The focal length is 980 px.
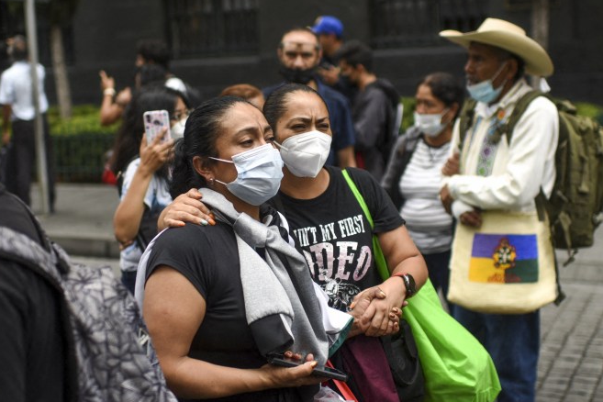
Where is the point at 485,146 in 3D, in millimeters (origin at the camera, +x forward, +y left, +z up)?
(4550, -851, 253)

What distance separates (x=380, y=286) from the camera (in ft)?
10.6

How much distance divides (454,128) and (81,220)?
7498 mm

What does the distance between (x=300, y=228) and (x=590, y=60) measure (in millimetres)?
12728

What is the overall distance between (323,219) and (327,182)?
20 centimetres

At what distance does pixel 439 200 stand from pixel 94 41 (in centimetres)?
1454

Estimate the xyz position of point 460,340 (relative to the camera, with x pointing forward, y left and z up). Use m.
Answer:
(3.41, -0.55, -0.48)

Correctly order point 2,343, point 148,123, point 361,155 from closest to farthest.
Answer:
point 2,343 → point 148,123 → point 361,155

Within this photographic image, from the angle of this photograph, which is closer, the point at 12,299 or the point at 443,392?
the point at 12,299

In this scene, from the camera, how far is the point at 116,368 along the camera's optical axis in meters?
2.04

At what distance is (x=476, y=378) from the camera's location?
335 centimetres

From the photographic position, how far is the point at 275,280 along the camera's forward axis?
8.87 ft

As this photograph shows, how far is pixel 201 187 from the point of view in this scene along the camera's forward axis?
298 centimetres

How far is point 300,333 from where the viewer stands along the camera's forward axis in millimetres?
2798

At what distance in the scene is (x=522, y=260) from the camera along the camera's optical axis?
4422 millimetres

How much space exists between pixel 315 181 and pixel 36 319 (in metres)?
1.66

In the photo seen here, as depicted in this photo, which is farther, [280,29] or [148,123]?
[280,29]

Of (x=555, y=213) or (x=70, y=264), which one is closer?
(x=70, y=264)

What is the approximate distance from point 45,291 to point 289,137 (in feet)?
5.23

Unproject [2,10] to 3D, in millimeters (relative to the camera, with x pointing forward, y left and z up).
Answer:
(20004, 6122, 3896)

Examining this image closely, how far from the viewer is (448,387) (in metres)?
3.36

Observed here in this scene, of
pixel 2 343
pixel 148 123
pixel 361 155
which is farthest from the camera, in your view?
pixel 361 155

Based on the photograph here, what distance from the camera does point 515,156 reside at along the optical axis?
4332mm
